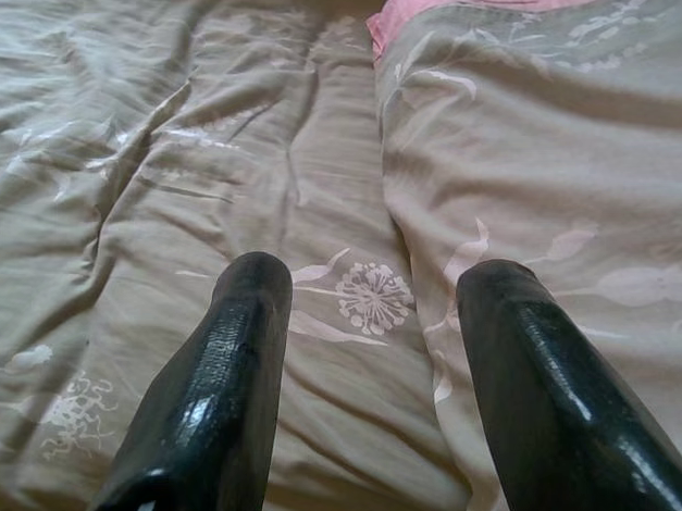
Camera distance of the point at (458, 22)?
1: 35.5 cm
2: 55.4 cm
1
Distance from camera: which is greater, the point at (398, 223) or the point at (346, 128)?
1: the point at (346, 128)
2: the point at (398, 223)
1
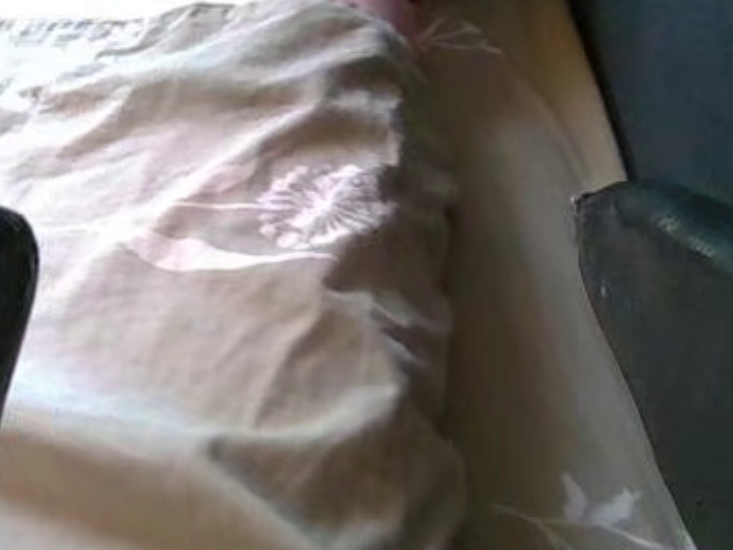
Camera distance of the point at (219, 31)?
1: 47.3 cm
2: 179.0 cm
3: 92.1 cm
1
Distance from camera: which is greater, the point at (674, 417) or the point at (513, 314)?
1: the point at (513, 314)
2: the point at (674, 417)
1
